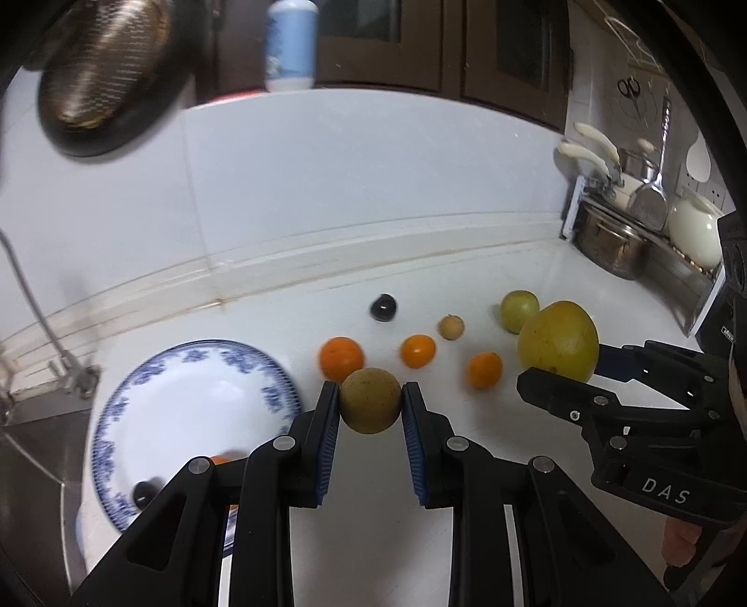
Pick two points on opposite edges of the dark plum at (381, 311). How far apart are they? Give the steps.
Physical span ≈ 3.1 cm
Edges: (374, 319), (394, 298)
Span in pixels = √((394 - 374)² + (319 - 298)²) = 29 px
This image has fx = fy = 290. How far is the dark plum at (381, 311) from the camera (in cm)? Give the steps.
Depth = focal length × physical span / span in pixels = 290 × 3.1 / 29 = 31.0 cm
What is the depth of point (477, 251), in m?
0.461
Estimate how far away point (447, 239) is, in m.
0.432
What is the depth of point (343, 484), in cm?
17.8
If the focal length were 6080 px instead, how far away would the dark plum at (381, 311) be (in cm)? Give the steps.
Depth = focal length × physical span / span in pixels = 6080 × 3.1 / 29 = 649.9 cm
